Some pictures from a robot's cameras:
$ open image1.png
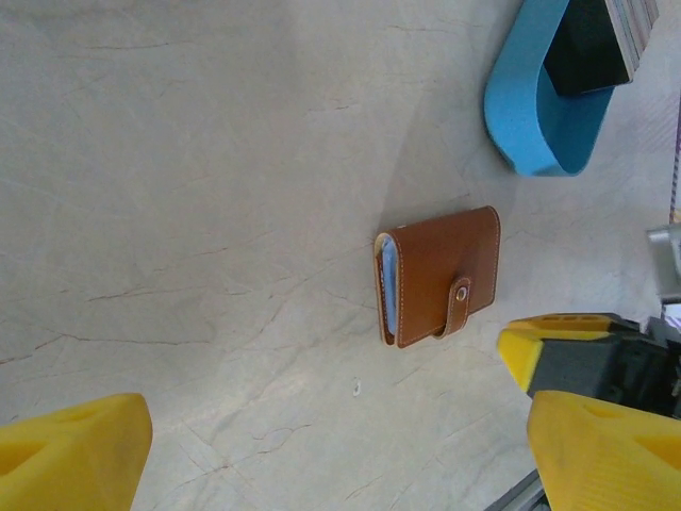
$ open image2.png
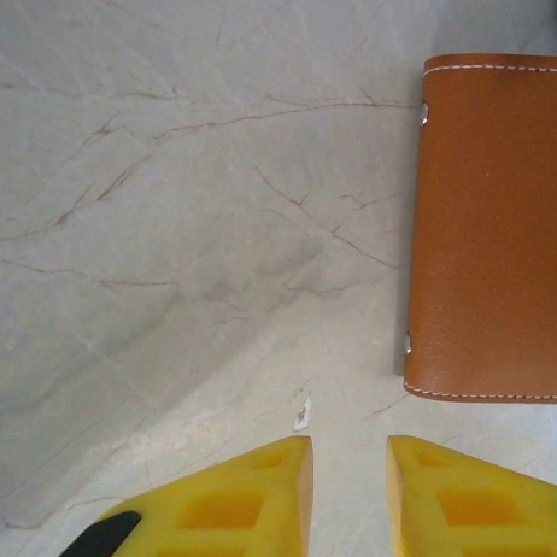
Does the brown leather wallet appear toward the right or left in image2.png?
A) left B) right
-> B)
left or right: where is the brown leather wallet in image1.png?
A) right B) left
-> A)
